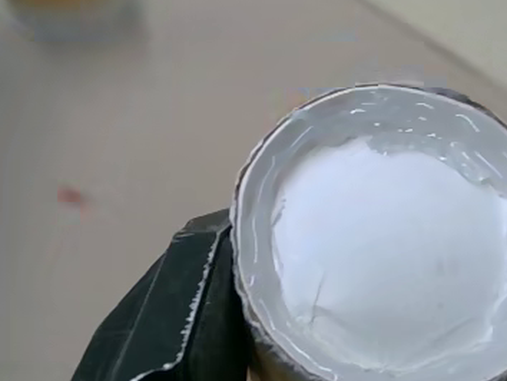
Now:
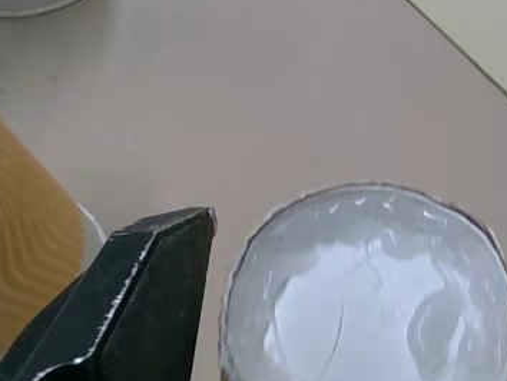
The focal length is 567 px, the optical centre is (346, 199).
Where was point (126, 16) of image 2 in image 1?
[148, 26]
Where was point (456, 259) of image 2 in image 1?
moved
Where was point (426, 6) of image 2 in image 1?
out of view
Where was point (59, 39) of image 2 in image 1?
[105, 47]
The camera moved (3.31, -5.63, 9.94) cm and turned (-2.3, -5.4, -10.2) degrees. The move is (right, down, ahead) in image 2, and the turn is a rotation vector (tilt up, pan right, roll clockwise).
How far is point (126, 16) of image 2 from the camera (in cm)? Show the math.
In image 1: (148, 26)
Lens distortion: small
Corrected for the turn = (148, 26) rotated by (2.3, 5.4, 10.2) degrees = (239, -22)
Disparity in x = 239 − 126 = 113 px
Pixels from centre = 239 − 346 = -107 px
Depth = (focal length × move right − pixels from centre × move ahead) / disparity = (567 × 3.31 − (-107) × 9.94) / 113 = (1876.77 − (-1063.58)) / 113 = 2940.35 / 113 = 26.0 cm
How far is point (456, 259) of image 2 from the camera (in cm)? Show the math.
In image 1: it moved, so can't triangulate
Depth ≈ 10.3 cm
